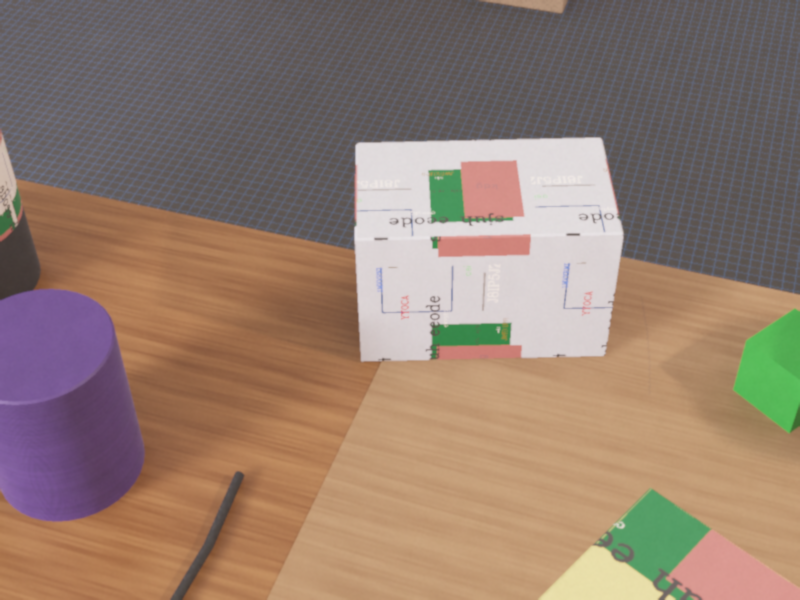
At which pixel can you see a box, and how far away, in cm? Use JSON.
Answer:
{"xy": [485, 249], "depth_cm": 51.4}

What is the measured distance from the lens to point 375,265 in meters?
0.519

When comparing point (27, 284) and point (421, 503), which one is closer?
point (421, 503)

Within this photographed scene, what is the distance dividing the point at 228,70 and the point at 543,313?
1742 millimetres

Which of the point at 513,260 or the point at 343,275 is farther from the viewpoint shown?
the point at 343,275

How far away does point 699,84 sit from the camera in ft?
7.029

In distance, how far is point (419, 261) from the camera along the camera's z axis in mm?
518

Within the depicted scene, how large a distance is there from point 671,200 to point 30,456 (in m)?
1.570

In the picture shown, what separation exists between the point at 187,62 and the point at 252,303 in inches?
67.17

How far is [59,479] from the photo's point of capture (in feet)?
1.580

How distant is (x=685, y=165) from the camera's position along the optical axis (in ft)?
6.500

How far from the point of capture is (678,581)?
303 mm

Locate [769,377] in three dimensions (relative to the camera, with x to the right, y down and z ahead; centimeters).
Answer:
(15.7, 3.3, 52.2)

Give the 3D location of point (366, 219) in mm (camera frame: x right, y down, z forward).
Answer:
(-14, -34, 517)

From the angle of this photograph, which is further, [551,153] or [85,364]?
[551,153]

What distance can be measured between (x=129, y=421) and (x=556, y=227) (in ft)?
0.632

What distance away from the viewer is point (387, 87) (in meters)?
2.148

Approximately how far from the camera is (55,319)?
18.87 inches
